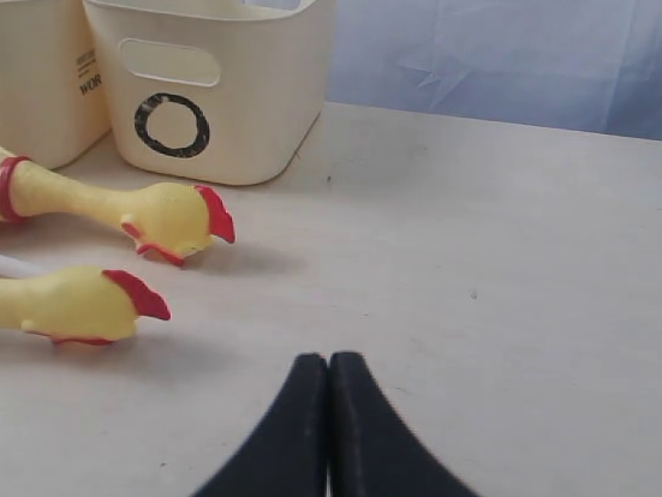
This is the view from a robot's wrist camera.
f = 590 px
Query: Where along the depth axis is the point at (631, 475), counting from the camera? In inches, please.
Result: 12.2
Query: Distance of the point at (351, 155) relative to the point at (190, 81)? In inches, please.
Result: 7.1
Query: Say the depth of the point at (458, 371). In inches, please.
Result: 14.2
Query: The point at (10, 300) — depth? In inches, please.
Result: 12.1
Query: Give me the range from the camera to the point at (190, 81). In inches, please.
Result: 17.9
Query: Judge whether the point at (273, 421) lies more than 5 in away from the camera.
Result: no
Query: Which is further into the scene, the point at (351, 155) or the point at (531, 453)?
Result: point at (351, 155)
